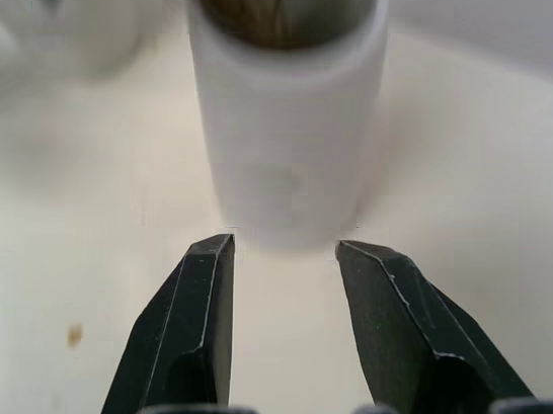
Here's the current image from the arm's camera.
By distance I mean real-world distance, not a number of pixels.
Q1. Please give distance of pixel (55, 335) from pixel (60, 18). Round it. Say it as you would aloud.
A1. nineteen centimetres

Q2. For this image, is pixel (55, 335) less than 38 centimetres away from the camera? (yes/no)
A2. yes

Q3. how far away is pixel (431, 287) from the camera in this shot
Round it. Say it as you would aloud.
A3. seven centimetres

Q4. How far apart, point to point, are pixel (494, 386) and pixel (414, 353)? Round it. Say it as you would aloud.
A4. one centimetre

Q5. depth of pixel (494, 386)
Round it. Say it as you would aloud.
A5. six centimetres

Q6. Which is the far one, pixel (450, 321) or pixel (147, 34)?
A6. pixel (147, 34)

Q7. What's the camera's distance to pixel (414, 353)? Round it. Say it as you would aloud.
A7. six centimetres

